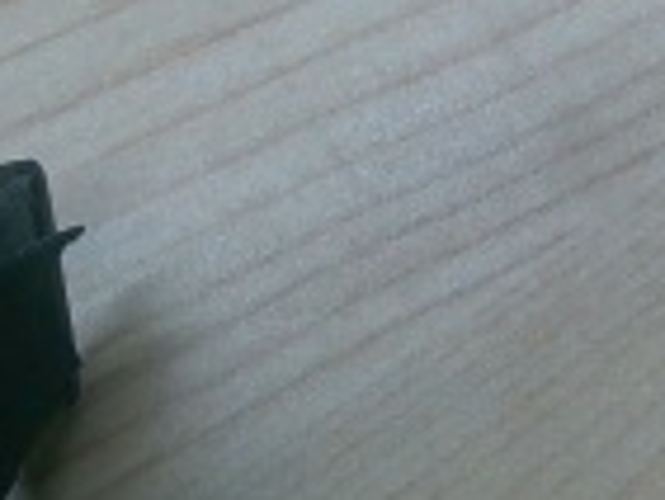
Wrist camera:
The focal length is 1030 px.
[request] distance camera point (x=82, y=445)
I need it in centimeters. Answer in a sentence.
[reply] The camera is separated from point (x=82, y=445) by 10.0 centimeters.
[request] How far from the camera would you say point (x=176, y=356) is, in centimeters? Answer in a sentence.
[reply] The z-distance from the camera to point (x=176, y=356) is 10.2 centimeters.
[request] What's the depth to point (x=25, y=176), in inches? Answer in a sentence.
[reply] The depth of point (x=25, y=176) is 3.4 inches.
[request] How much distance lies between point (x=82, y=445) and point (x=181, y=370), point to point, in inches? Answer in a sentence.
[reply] Going straight from point (x=82, y=445) to point (x=181, y=370) covers 0.4 inches.
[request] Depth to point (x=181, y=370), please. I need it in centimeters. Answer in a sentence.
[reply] Looking through the camera, point (x=181, y=370) is about 10.1 centimeters away.
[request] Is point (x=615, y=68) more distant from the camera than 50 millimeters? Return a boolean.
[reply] True
